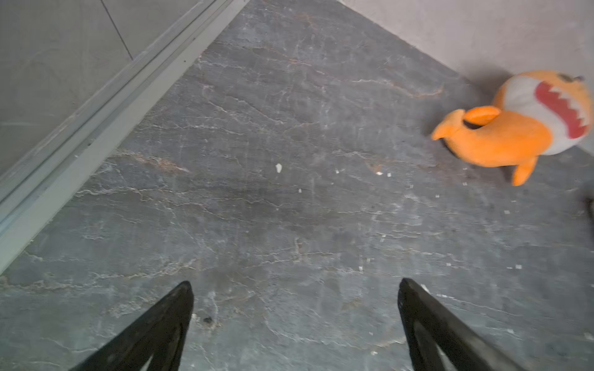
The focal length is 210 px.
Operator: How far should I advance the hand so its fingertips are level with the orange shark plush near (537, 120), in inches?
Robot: 8.1in forward.
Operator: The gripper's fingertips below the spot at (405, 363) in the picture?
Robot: No.
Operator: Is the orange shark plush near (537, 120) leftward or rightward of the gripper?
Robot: Hmm, right.
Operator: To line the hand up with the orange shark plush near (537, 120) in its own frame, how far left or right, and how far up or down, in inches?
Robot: It's 12.2in right and 1.3in up.
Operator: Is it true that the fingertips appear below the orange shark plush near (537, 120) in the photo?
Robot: Yes.
